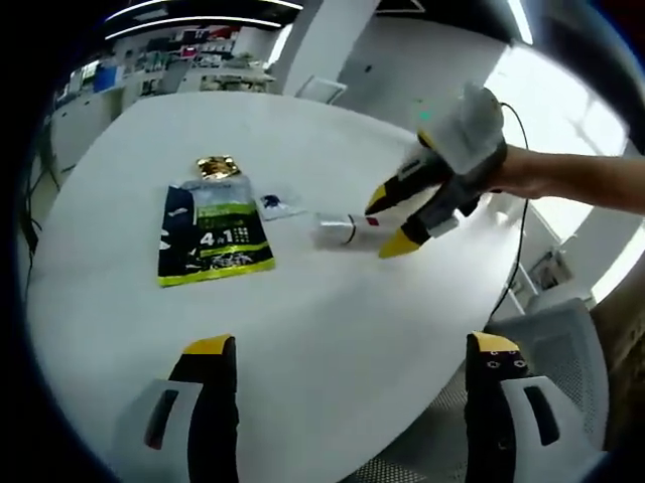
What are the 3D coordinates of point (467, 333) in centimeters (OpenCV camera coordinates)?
(16.1, 11.4, 23.1)

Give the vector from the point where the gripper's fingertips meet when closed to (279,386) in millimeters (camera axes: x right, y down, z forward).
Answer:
(-45, 51, 1)

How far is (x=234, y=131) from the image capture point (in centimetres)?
37.0

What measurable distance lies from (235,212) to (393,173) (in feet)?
1.37

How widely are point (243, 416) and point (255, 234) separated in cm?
17.2

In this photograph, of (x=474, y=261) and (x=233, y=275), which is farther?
(x=474, y=261)

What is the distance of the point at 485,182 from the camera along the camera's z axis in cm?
16.4

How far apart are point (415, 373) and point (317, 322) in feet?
0.35

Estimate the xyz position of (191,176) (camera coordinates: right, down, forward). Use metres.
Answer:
(-0.214, -0.099, 0.231)

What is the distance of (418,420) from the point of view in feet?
0.45

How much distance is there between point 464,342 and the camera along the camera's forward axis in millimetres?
219

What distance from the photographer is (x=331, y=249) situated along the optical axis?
0.24 m

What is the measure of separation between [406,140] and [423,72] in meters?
1.89

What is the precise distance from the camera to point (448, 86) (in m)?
1.74

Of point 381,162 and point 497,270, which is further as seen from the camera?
point 381,162

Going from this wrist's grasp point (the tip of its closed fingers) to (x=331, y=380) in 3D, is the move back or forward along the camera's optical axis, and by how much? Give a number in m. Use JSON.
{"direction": "forward", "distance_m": 0.019}

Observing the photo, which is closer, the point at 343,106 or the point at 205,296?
the point at 205,296

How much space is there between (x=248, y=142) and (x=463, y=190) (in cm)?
38.3

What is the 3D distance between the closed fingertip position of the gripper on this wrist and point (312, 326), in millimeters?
56

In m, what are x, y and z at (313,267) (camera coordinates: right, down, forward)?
(-0.031, 0.020, 0.216)

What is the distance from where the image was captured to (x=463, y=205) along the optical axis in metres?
0.19

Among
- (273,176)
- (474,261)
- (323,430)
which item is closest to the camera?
(323,430)

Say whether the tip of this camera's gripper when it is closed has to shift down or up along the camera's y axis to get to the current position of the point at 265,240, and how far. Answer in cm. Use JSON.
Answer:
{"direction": "up", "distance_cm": 5.7}

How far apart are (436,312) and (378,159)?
1.473ft

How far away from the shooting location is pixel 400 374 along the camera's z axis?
0.17 m

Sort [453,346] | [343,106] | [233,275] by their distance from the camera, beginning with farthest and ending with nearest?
[343,106] → [453,346] → [233,275]

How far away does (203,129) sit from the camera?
0.34 meters
